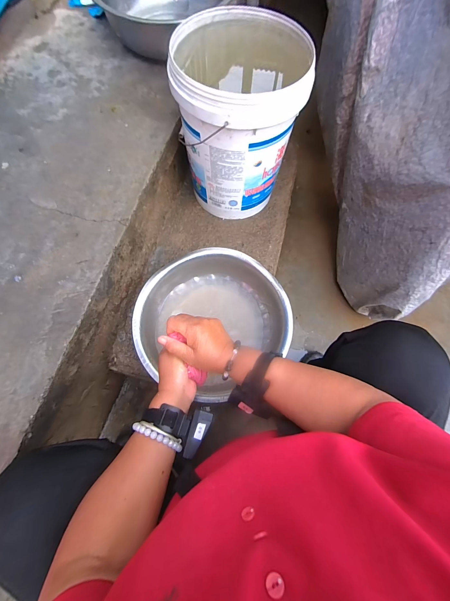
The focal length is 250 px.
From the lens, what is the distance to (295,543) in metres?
0.188

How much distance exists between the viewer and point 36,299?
0.485 m

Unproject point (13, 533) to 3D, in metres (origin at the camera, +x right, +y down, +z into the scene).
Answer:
(-0.236, 0.260, 0.285)

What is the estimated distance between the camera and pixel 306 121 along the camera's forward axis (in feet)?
3.924

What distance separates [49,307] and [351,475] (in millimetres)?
529

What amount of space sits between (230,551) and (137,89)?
3.085ft

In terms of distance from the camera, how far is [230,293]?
2.274 feet

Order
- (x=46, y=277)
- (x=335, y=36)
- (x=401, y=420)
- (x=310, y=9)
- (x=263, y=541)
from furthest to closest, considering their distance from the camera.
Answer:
1. (x=310, y=9)
2. (x=335, y=36)
3. (x=46, y=277)
4. (x=401, y=420)
5. (x=263, y=541)

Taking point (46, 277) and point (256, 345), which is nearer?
point (46, 277)

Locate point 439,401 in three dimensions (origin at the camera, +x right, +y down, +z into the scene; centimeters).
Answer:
(29.2, 13.7, 34.6)

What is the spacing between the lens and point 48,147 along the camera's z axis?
60.6cm

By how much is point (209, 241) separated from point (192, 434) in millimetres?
558

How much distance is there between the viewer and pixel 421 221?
1.735ft

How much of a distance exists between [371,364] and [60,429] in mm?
616

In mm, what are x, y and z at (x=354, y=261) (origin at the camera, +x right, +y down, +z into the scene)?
(397, -120, 779)

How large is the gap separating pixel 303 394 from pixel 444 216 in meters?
0.445

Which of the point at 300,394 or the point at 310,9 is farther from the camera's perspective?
the point at 310,9

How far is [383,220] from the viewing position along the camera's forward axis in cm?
63.5

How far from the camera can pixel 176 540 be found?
8.71 inches

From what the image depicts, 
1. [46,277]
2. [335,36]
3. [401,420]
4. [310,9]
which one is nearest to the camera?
[401,420]

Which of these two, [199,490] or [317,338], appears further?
[317,338]

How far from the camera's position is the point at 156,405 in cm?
38.5

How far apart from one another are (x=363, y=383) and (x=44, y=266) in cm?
60.1
